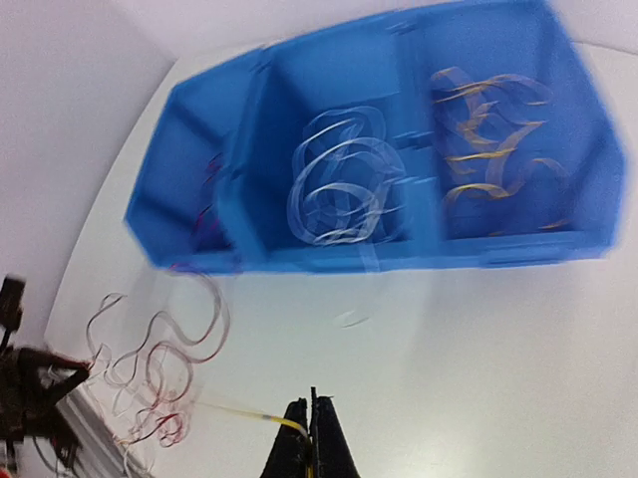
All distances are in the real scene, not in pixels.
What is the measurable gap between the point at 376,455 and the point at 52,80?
78.7cm

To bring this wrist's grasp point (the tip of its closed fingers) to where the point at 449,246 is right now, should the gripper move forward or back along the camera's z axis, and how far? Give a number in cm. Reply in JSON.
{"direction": "forward", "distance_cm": 15.1}

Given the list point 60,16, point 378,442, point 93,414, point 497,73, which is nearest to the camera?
point 378,442

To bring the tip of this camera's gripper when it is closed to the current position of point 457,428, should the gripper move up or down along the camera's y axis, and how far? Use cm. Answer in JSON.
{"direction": "down", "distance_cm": 10.5}

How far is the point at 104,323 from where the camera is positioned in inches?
18.51

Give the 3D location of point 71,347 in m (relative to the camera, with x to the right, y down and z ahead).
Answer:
(-0.438, 0.196, 0.497)

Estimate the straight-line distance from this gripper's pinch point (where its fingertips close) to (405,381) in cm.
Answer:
20.9

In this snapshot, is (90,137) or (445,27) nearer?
(445,27)

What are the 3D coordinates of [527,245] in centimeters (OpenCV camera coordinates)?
(15.9, 0.4, 21.8)

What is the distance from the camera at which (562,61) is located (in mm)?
210

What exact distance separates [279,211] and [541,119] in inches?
11.61

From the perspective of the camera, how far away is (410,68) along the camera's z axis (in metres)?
0.249

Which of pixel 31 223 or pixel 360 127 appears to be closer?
pixel 360 127

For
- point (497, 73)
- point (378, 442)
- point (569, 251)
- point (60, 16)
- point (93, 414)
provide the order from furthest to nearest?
point (60, 16), point (93, 414), point (497, 73), point (378, 442), point (569, 251)

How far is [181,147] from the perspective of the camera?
0.416 m

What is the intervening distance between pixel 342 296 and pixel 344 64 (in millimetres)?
251

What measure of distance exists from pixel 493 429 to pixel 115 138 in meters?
0.810

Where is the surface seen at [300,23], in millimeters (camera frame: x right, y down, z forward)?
(-19, -362, 496)

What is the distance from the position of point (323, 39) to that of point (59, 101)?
55.0 centimetres

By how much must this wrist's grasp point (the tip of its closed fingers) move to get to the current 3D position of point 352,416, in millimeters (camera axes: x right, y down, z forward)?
(37, 107, 186)

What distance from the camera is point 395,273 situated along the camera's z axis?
1.022 feet

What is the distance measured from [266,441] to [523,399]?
243mm

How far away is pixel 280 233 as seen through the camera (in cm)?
32.7

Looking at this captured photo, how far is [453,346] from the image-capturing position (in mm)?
266

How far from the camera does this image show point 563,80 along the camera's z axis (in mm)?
220

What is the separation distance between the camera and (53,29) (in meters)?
0.446

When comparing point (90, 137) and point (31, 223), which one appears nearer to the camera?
point (31, 223)
